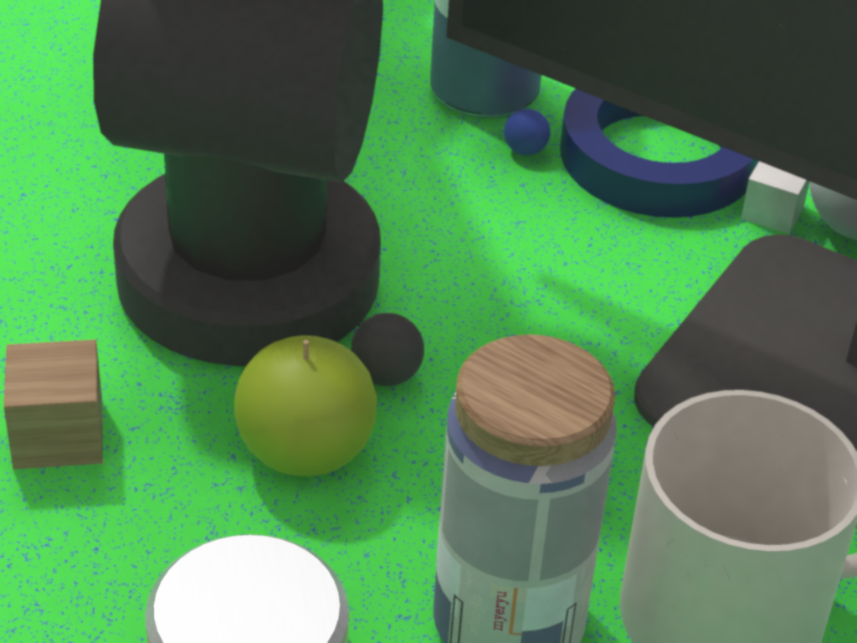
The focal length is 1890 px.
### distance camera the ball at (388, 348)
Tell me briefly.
The distance between the lens and the ball at (388, 348) is 36.1in.

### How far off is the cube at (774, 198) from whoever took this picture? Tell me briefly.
The camera is separated from the cube at (774, 198) by 40.8in.

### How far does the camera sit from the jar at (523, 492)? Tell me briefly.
In camera coordinates, the jar at (523, 492) has a depth of 28.8in.

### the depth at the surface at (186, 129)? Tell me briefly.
In this image, the depth of the surface at (186, 129) is roughly 34.3in.

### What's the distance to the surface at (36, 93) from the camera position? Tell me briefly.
The camera sees the surface at (36, 93) at a depth of 43.7in.

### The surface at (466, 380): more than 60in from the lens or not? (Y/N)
N

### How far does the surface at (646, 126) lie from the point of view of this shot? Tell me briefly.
The surface at (646, 126) lies at roughly 43.9in from the camera.

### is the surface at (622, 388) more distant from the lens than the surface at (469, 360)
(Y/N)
Y

